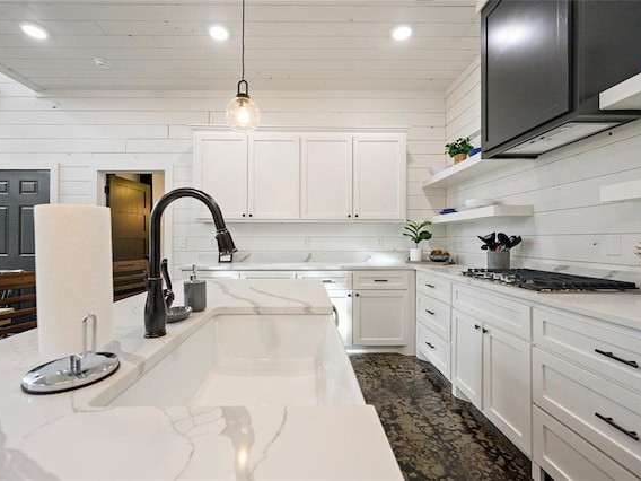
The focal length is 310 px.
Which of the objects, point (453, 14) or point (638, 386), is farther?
point (453, 14)

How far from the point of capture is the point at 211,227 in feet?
11.9

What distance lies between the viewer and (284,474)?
0.34 metres

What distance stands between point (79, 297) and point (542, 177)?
8.69 feet

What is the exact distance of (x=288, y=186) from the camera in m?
3.39

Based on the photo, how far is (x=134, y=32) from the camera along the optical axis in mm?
2659

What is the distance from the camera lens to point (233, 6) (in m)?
2.39

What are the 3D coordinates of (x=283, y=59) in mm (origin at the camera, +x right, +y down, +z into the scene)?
(-369, -1786, 3089)

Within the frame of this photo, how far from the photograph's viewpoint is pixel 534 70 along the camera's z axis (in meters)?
1.76

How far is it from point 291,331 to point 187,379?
39cm

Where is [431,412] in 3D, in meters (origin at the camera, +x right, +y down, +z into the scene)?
(0.75, 1.17, 2.18)

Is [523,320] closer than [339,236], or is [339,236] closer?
[523,320]

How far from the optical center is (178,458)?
36 cm

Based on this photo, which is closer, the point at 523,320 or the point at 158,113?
the point at 523,320

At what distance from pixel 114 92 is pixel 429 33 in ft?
11.3

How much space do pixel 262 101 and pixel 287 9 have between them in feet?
4.30

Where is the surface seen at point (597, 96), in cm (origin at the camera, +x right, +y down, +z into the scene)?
(125, -65, 148)

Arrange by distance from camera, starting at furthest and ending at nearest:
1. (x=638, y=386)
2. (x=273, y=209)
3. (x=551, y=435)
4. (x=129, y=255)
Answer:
(x=129, y=255), (x=273, y=209), (x=551, y=435), (x=638, y=386)

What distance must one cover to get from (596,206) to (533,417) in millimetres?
1201

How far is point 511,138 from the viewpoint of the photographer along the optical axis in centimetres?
198

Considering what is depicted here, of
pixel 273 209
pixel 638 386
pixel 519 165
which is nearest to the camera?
pixel 638 386

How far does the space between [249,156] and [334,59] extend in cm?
128

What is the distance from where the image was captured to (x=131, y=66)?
3138 mm
